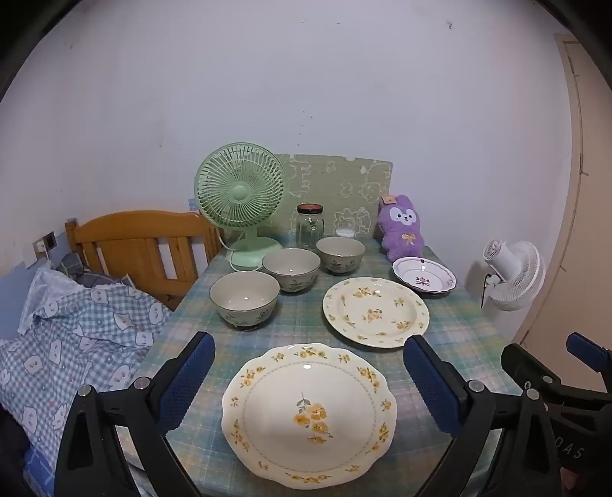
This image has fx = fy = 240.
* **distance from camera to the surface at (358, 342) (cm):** 34.9
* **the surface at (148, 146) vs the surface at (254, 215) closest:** surface at (254, 215)
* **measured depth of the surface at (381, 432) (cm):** 21.7
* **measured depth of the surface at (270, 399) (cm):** 27.6
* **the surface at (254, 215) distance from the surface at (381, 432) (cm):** 49.1
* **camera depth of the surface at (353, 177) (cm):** 69.8
